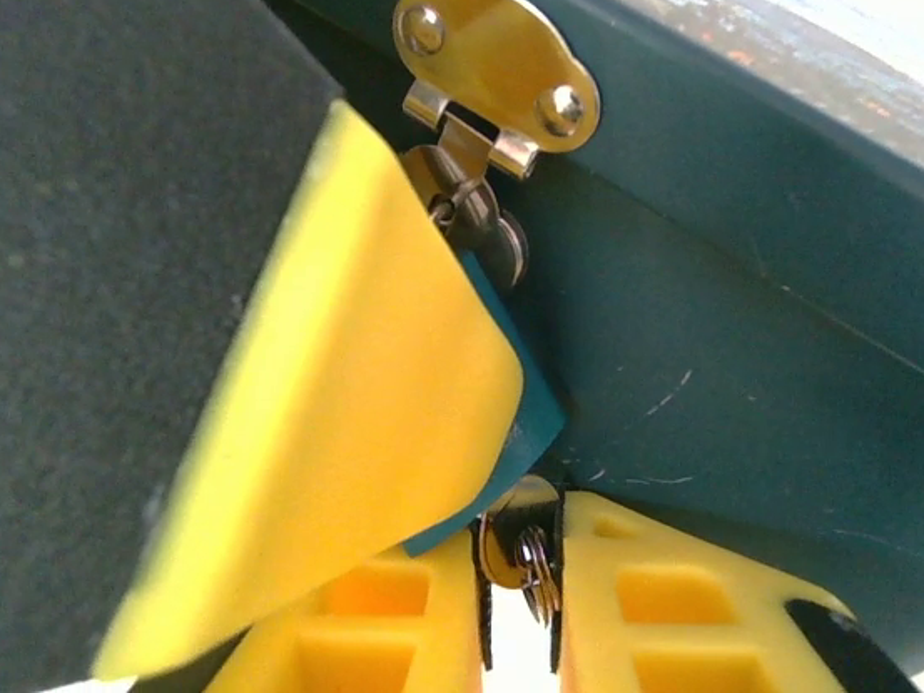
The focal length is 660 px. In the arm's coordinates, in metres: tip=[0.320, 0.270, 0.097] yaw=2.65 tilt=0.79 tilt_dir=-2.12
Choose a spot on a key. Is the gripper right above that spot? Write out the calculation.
Key: at (517, 561)
Spot straight below the gripper: (522, 526)
Offset right in the picture: about -0.002 m
Offset up in the picture: about -0.003 m
Picture right, in the arm's axes = (cos(yaw), sin(yaw)) = (cos(2.65), sin(2.65)) = (-0.882, 0.472)
Picture up, in the arm's axes = (-sin(yaw), cos(yaw)) = (-0.472, -0.882)
Move = offset right * picture right + offset up * picture up = -0.002 * (-0.882, 0.472) + (-0.003) * (-0.472, -0.882) = (0.003, 0.002) m
New position = tip + move = (0.320, 0.270) + (0.003, 0.002) = (0.323, 0.272) m
Length of the move = sqrt(0.003^2 + 0.002^2) = 0.004 m
Lined up (within 0.02 m)? 0.004 < 0.02, so yes
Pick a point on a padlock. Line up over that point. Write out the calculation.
Padlock: at (545, 414)
Spot straight below the gripper: (522, 526)
Offset right in the picture: about 0.001 m
Offset up in the picture: about 0.013 m
Picture right, in the arm's axes = (cos(yaw), sin(yaw)) = (cos(2.65), sin(2.65)) = (-0.882, 0.472)
Picture up, in the arm's axes = (-sin(yaw), cos(yaw)) = (-0.472, -0.882)
Move = offset right * picture right + offset up * picture up = 0.001 * (-0.882, 0.472) + 0.013 * (-0.472, -0.882) = (-0.007, -0.011) m
New position = tip + move = (0.320, 0.270) + (-0.007, -0.011) = (0.313, 0.259) m
Length of the move = sqrt((-0.007)^2 + (-0.011)^2) = 0.013 m
Lined up to begin with (within 0.02 m)? 0.013 < 0.02, so yes
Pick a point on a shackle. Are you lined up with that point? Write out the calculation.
Shackle: at (485, 217)
Spot straight below the gripper: (522, 526)
Offset right in the picture: about -0.007 m
Offset up in the picture: about 0.032 m
Picture right, in the arm's axes = (cos(yaw), sin(yaw)) = (cos(2.65), sin(2.65)) = (-0.882, 0.472)
Picture up, in the arm's axes = (-sin(yaw), cos(yaw)) = (-0.472, -0.882)
Move = offset right * picture right + offset up * picture up = -0.007 * (-0.882, 0.472) + 0.032 * (-0.472, -0.882) = (-0.009, -0.032) m
New position = tip + move = (0.320, 0.270) + (-0.009, -0.032) = (0.311, 0.238) m
Length of the move = sqrt((-0.009)^2 + (-0.032)^2) = 0.033 m
Lined up (within 0.02 m)? 0.033 >= 0.02, so no
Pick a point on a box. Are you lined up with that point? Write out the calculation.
Box: at (784, 311)
Spot straight below the gripper: (522, 526)
Offset right in the picture: about 0.024 m
Offset up in the picture: about 0.022 m
Picture right, in the arm's axes = (cos(yaw), sin(yaw)) = (cos(2.65), sin(2.65)) = (-0.882, 0.472)
Picture up, in the arm's axes = (-sin(yaw), cos(yaw)) = (-0.472, -0.882)
Move = offset right * picture right + offset up * picture up = 0.024 * (-0.882, 0.472) + 0.022 * (-0.472, -0.882) = (-0.032, -0.008) m
New position = tip + move = (0.320, 0.270) + (-0.032, -0.008) = (0.288, 0.262) m
Length of the move = sqrt((-0.032)^2 + (-0.008)^2) = 0.033 m
Lined up (within 0.02 m)? 0.033 >= 0.02, so no
